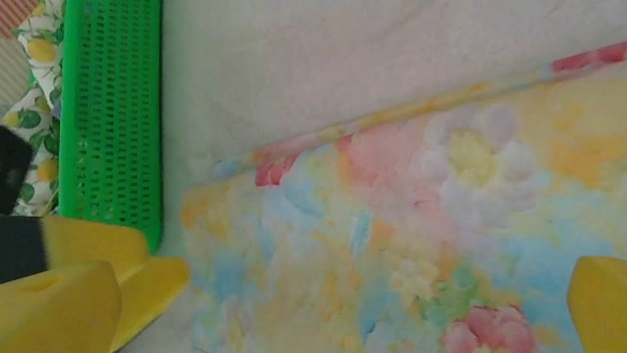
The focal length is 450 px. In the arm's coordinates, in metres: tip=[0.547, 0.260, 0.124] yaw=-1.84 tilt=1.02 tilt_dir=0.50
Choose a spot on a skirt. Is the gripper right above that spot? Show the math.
Skirt: pixel (467, 238)
Where the gripper would land: (555, 248)
Error right in the picture ≈ -0.035 m
Error up in the picture ≈ 0.002 m
Picture right, in the arm's axes = (cos(yaw), sin(yaw)) = (cos(-1.84), sin(-1.84)) = (-0.266, -0.964)
Picture up, in the arm's axes = (-sin(yaw), cos(yaw)) = (0.964, -0.266)
Move = error right * picture right + error up * picture up = -0.035 * (-0.266, -0.964) + 0.002 * (0.964, -0.266) = (0.011, 0.033) m
Goal = tip + move = (0.547, 0.260) + (0.011, 0.033) = (0.558, 0.293) m
Length of the move = sqrt(0.011^2 + 0.033^2) = 0.035 m
Lined up (within 0.02 m)? 0.035 >= 0.02, so no
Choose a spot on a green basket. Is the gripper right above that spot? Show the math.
Green basket: pixel (110, 99)
Where the gripper would land: (555, 248)
Error right in the picture ≈ -0.384 m
Error up in the picture ≈ 0.116 m
Picture right, in the arm's axes = (cos(yaw), sin(yaw)) = (cos(-1.84), sin(-1.84)) = (-0.266, -0.964)
Picture up, in the arm's axes = (-sin(yaw), cos(yaw)) = (0.964, -0.266)
Move = error right * picture right + error up * picture up = -0.384 * (-0.266, -0.964) + 0.116 * (0.964, -0.266) = (0.214, 0.339) m
Goal = tip + move = (0.547, 0.260) + (0.214, 0.339) = (0.761, 0.599) m
Length of the move = sqrt(0.214^2 + 0.339^2) = 0.401 m
Lined up (within 0.02 m)? 0.401 >= 0.02, so no
